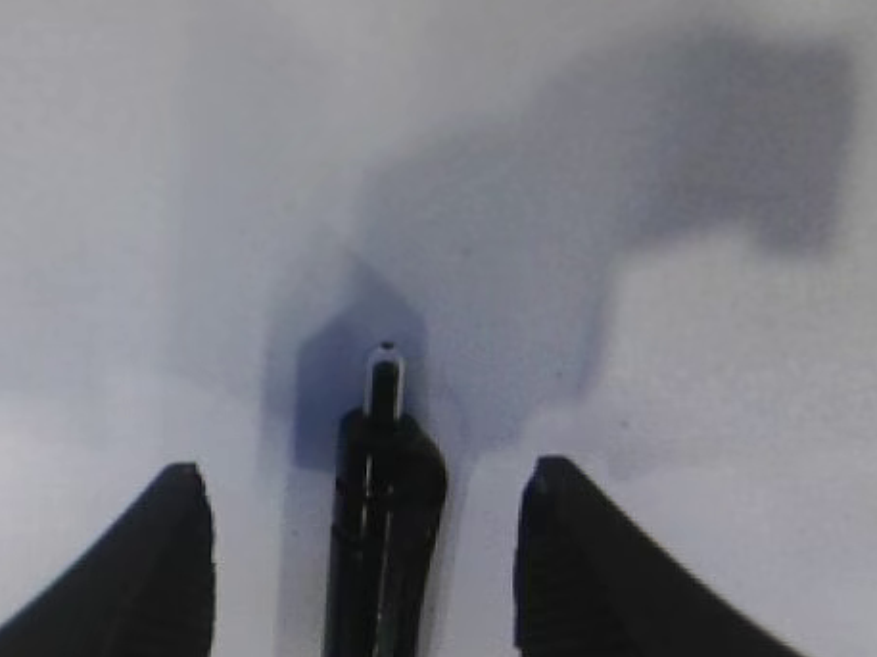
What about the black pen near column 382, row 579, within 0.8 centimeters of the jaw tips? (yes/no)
no
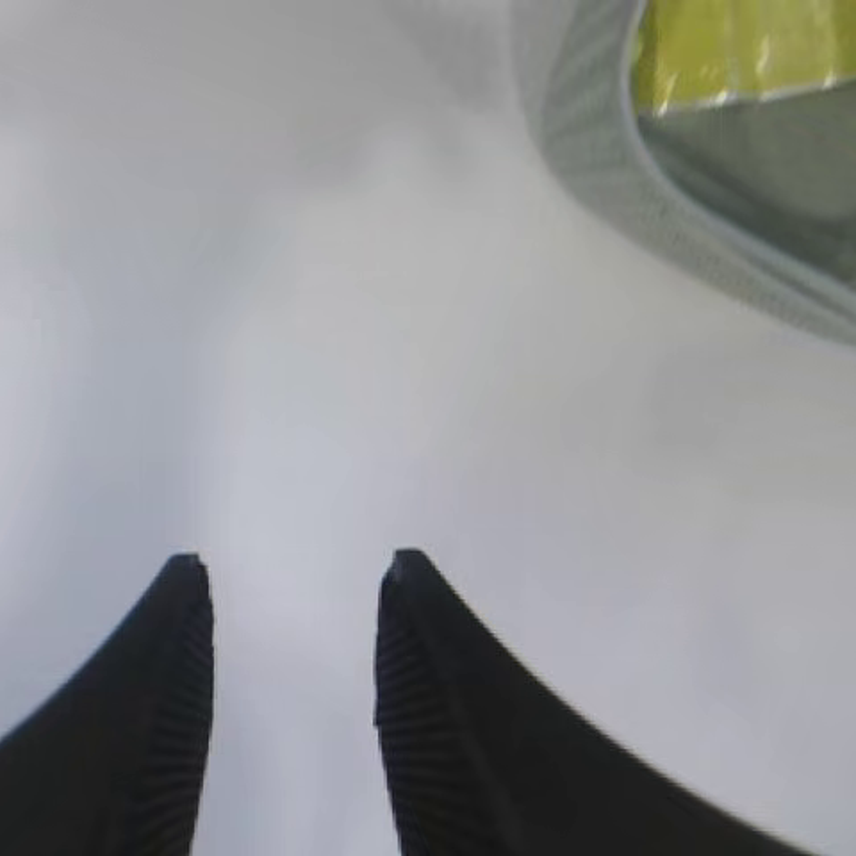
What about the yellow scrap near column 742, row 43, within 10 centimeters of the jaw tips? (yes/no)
no
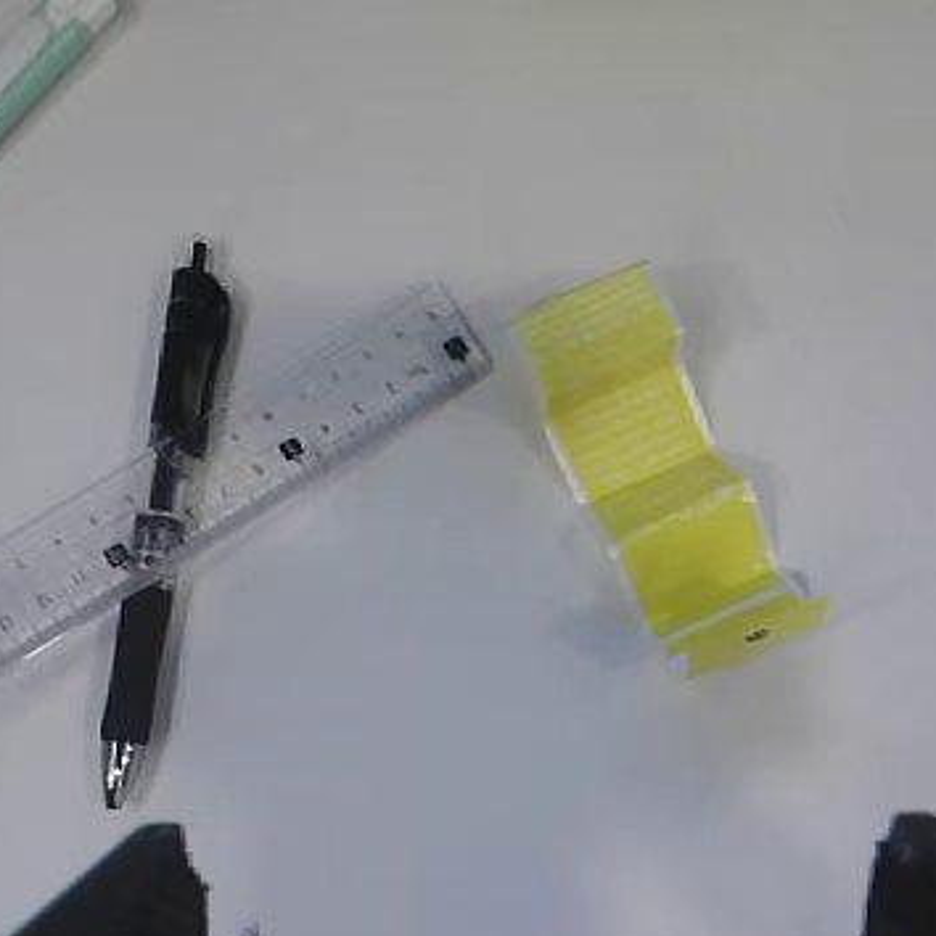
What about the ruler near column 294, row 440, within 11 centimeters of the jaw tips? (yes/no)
no
